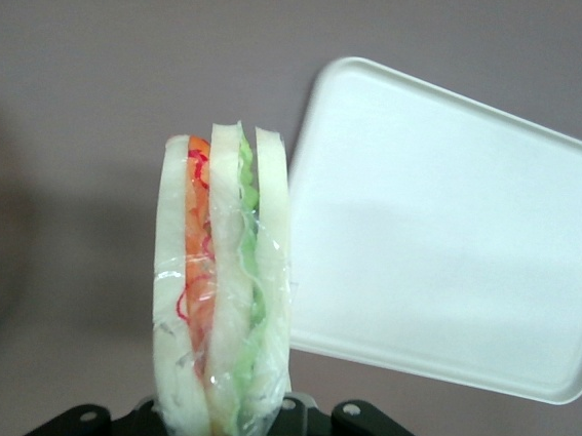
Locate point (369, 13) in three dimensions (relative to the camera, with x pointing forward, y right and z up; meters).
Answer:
(0.352, 0.069, 0.181)

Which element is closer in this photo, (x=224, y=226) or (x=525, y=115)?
(x=224, y=226)

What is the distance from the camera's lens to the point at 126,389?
0.355m

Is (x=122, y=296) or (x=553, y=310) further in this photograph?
(x=553, y=310)

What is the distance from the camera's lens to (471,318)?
400 millimetres

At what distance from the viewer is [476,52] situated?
372 millimetres

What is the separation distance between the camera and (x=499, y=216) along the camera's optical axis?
39.3cm

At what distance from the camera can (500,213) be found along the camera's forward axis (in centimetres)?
39.3

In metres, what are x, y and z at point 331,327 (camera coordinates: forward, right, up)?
(0.377, 0.038, -0.104)

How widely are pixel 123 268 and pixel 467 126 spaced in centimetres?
34.0

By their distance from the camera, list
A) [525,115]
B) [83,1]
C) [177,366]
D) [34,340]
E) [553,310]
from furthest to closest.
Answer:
[553,310] → [525,115] → [34,340] → [83,1] → [177,366]

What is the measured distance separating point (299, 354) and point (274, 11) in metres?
0.309

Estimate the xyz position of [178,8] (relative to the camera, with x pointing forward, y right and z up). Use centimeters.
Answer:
(32.7, -9.4, 17.4)

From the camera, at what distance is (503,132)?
384mm

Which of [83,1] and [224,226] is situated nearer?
[224,226]

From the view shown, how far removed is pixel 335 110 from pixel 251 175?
9.68 inches

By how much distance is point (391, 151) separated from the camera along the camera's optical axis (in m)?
0.368

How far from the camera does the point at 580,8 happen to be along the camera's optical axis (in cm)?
38.3

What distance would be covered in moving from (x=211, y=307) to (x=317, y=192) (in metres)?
0.260

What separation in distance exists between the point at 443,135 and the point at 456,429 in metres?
0.300

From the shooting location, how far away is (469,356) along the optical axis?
40.5 cm

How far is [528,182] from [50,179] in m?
0.438

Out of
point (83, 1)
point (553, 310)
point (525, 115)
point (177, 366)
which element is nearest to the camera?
point (177, 366)
